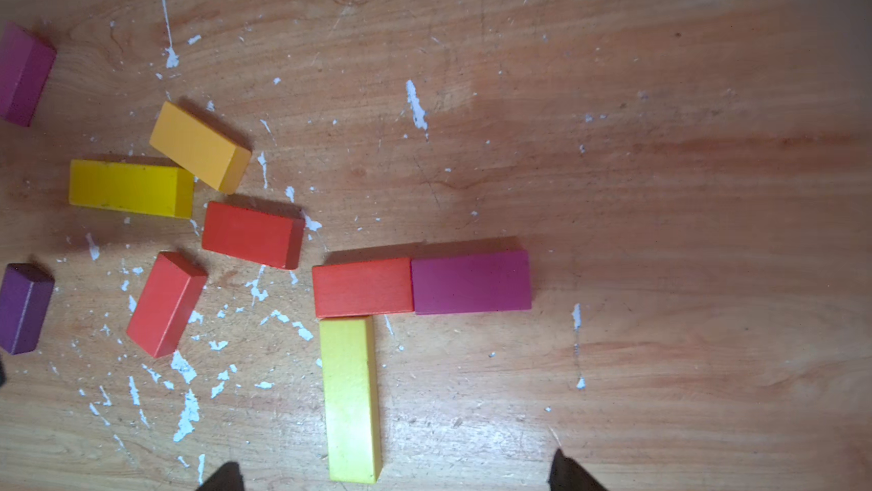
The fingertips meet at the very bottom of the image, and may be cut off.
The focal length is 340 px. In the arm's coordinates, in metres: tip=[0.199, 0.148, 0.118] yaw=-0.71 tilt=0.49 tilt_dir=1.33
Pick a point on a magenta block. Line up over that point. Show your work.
Magenta block: at (481, 282)
Spot straight below the gripper: (444, 371)
Gap right in the picture ~ 0.020 m
Gap up in the picture ~ 0.049 m
Picture right, in the arm's axes = (cos(yaw), sin(yaw)) = (cos(-0.71), sin(-0.71)) = (0.758, -0.652)
Picture up, in the arm's axes = (-sin(yaw), cos(yaw)) = (0.652, 0.758)
Move = gap right * picture right + gap up * picture up = 0.020 * (0.758, -0.652) + 0.049 * (0.652, 0.758) = (0.047, 0.024) m
New position = tip + move = (0.199, 0.148) + (0.047, 0.024) = (0.246, 0.172) m
Length of the move = sqrt(0.047**2 + 0.024**2) = 0.053 m
Lined up before moving (within 0.02 m)? 0.053 >= 0.02, so no
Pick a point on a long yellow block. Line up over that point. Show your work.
Long yellow block: at (140, 189)
Spot straight below the gripper: (444, 371)
Gap right in the picture ~ -0.195 m
Gap up in the picture ~ 0.103 m
Picture right, in the arm's axes = (cos(yaw), sin(yaw)) = (cos(-0.71), sin(-0.71)) = (0.758, -0.652)
Picture up, in the arm's axes = (-sin(yaw), cos(yaw)) = (0.652, 0.758)
Move = gap right * picture right + gap up * picture up = -0.195 * (0.758, -0.652) + 0.103 * (0.652, 0.758) = (-0.081, 0.205) m
New position = tip + move = (0.199, 0.148) + (-0.081, 0.205) = (0.118, 0.353) m
Length of the move = sqrt((-0.081)**2 + 0.205**2) = 0.220 m
Lined up before moving (within 0.02 m)? 0.220 >= 0.02, so no
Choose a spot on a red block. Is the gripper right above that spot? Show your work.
Red block: at (174, 284)
Spot straight below the gripper: (444, 371)
Gap right in the picture ~ -0.171 m
Gap up in the picture ~ 0.046 m
Picture right, in the arm's axes = (cos(yaw), sin(yaw)) = (cos(-0.71), sin(-0.71)) = (0.758, -0.652)
Picture up, in the arm's axes = (-sin(yaw), cos(yaw)) = (0.652, 0.758)
Move = gap right * picture right + gap up * picture up = -0.171 * (0.758, -0.652) + 0.046 * (0.652, 0.758) = (-0.100, 0.146) m
New position = tip + move = (0.199, 0.148) + (-0.100, 0.146) = (0.099, 0.294) m
Length of the move = sqrt((-0.100)**2 + 0.146**2) = 0.177 m
Lined up (within 0.02 m)? 0.177 >= 0.02, so no
